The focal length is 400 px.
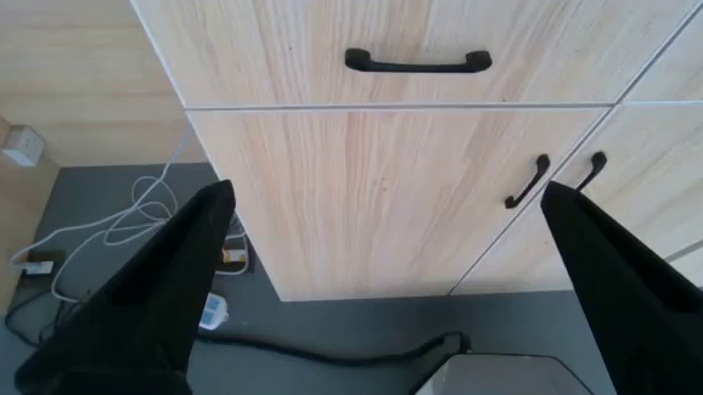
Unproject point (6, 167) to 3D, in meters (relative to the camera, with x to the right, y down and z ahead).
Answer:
(-0.844, -0.074, 1.028)

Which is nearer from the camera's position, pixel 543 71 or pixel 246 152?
pixel 543 71

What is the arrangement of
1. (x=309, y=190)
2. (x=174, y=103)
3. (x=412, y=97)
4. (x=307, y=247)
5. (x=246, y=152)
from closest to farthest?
(x=412, y=97), (x=246, y=152), (x=309, y=190), (x=307, y=247), (x=174, y=103)

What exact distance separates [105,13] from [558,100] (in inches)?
32.65

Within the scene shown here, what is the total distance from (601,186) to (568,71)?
0.891 ft

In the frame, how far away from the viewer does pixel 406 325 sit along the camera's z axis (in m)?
1.027

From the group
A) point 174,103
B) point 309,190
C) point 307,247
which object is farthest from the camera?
point 174,103

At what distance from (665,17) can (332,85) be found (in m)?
0.282

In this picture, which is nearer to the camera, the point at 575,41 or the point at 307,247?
the point at 575,41

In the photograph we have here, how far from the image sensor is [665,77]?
1.273ft

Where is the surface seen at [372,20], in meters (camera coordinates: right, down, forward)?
(0.017, -0.138, 0.320)

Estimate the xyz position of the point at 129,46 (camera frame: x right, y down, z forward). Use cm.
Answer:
(-46.1, -31.4, 86.9)

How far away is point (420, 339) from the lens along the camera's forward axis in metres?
1.011

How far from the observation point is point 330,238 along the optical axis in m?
0.679

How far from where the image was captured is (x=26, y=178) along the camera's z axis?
3.543 ft

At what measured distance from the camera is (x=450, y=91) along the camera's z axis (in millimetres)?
393

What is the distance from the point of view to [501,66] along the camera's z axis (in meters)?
0.367

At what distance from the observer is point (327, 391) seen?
947 mm

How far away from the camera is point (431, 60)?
357 millimetres

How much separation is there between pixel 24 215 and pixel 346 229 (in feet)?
3.062

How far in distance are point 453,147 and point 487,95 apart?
8.7cm

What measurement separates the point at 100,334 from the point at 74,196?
51.18 inches

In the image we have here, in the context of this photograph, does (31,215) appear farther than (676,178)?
Yes
